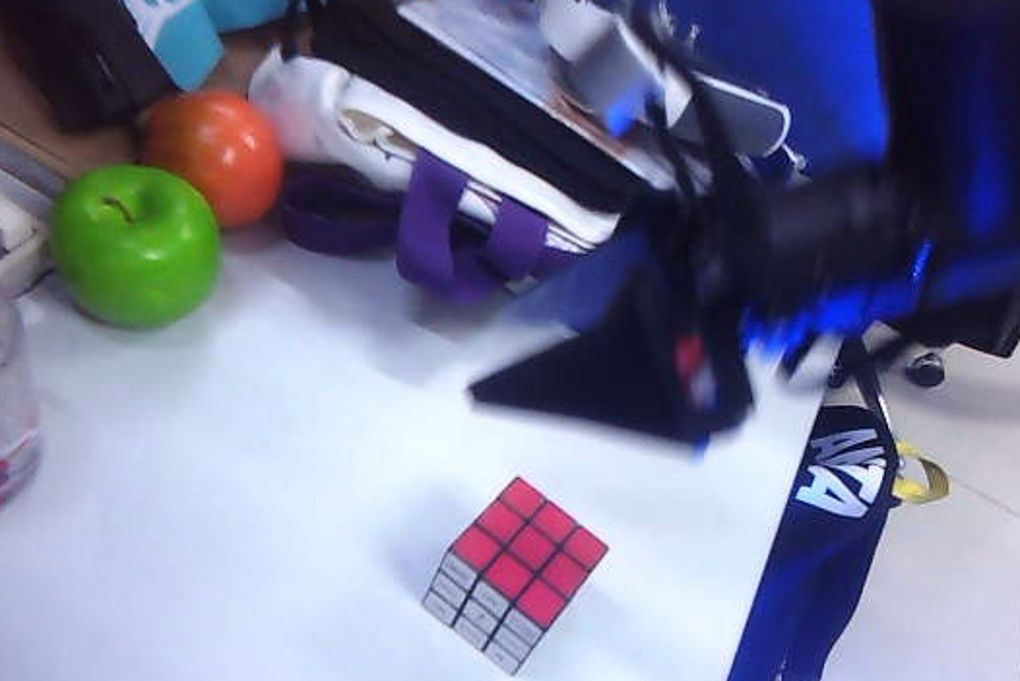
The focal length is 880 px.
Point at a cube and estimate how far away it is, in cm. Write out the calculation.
Pixel: (518, 565)
Endpoints: (462, 636), (561, 509)
Size in pixels = sqrt((561 - 462)^2 + (636 - 509)^2) = 161 px
Real size ≈ 7.9 cm
Depth = focal length * real size / size in pixels = 880 * 7.9 / 161 = 43.2 cm
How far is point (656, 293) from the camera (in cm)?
27.6
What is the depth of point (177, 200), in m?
0.445
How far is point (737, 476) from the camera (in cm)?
54.7
